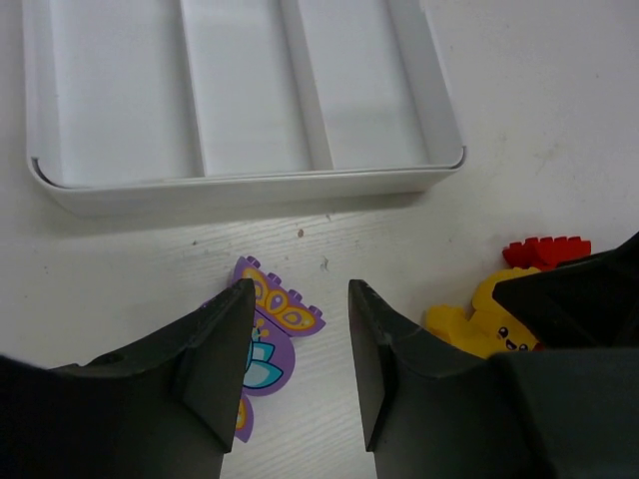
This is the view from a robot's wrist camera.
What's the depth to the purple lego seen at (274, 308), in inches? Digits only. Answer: 8.7
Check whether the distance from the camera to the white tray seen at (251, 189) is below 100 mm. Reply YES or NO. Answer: NO.
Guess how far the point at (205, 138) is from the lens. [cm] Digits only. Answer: 25.8
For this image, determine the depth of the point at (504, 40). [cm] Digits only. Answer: 39.1
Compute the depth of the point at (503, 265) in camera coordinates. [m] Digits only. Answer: 0.323
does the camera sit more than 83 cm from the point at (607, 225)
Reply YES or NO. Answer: NO.
